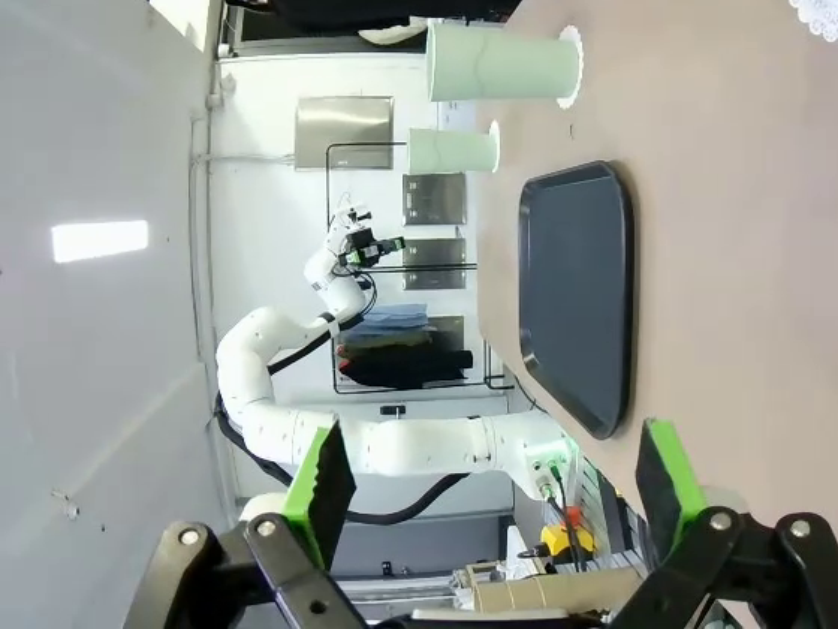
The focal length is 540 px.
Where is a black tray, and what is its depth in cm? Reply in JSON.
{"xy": [576, 217], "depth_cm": 57.1}
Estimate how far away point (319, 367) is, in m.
4.353
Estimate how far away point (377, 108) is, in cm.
425.3
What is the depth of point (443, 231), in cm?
442.4
